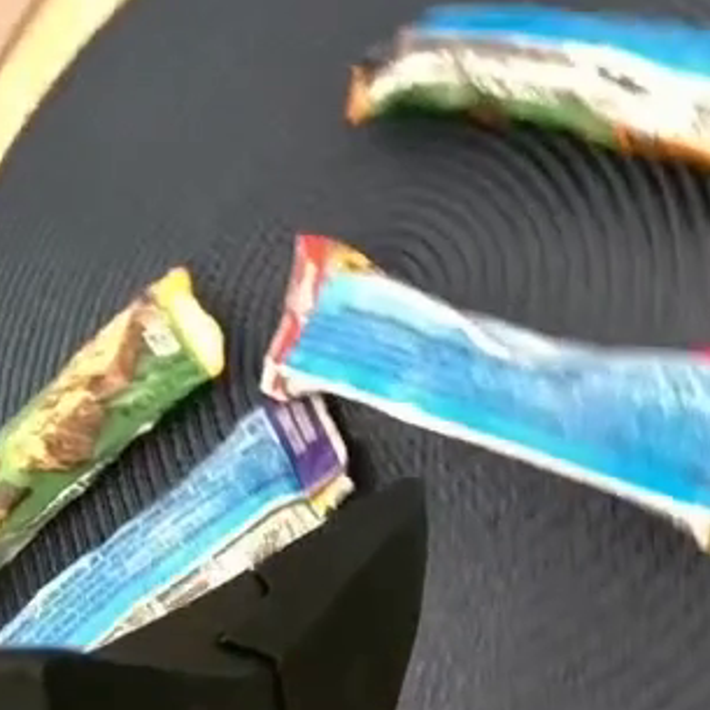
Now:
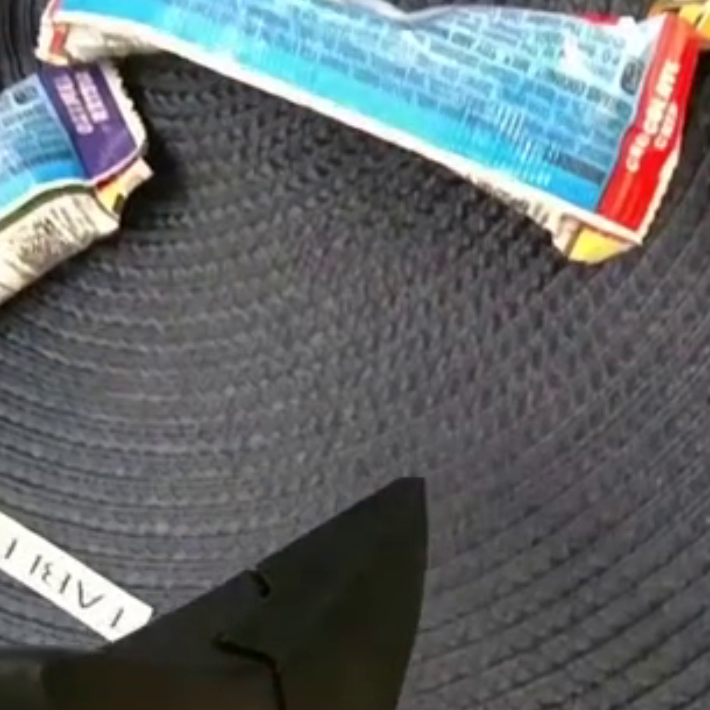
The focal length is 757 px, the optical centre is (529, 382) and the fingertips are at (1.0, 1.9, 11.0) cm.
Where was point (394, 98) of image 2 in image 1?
[552, 436]
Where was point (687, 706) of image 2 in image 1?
out of view
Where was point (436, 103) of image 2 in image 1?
[586, 437]
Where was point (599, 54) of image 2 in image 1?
out of view
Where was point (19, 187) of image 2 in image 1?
[254, 505]
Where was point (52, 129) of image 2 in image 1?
[276, 453]
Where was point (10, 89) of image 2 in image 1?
[243, 422]
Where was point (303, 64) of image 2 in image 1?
[477, 413]
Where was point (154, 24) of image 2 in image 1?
[361, 386]
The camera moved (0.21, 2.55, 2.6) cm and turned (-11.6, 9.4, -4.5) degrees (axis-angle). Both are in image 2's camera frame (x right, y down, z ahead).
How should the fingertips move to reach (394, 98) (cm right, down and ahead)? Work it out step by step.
Match in image 1: (552, 436)
Lens distortion: small
Corrected for the turn = (552, 436) rotated by (11.6, -9.4, 4.5) degrees = (428, 278)
Disparity in y = 278 - 98 = 180 px
Pixels from centre = 278 - 382 = -104 px
Depth = (focal length * move down - pixels from centre * move ahead) / disparity = (757 * 2.55 - (-104) * 2.6) / 180 = (1930.35 - (-270.4)) / 180 = 2200.75 / 180 = 12.2 cm
Right of the camera = (x - centre x) * depth / focal length = (394 - 529) * 12.2 / 757 = -2.2 cm
Down from the camera = (y - centre y) * depth / focal length = (98 - 382) * 12.2 / 757 = -4.6 cm
Offset = (right, down, depth) - fingertips = (-2.2, -4.6, 12.2) - (1.0, 1.9, 11.0) = (-3.2, -6.5, 1.2) cm
Between the fingers? no
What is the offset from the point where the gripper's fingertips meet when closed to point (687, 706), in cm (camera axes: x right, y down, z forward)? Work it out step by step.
Match in image 1: out of view, so can't triangulate
Estimated depth: about 12.7 cm
Right of the camera = (x - centre x) * depth / focal length = (687 - 529) * 12.7 / 757 = 2.7 cm
Down from the camera = (y - centre y) * depth / focal length = (706 - 382) * 12.7 / 757 = 5.4 cm
Offset = (right, down, depth) - fingertips = (2.7, 5.4, 12.7) - (1.0, 1.9, 11.0) = (1.7, 3.5, 1.7) cm
Between the fingers? no
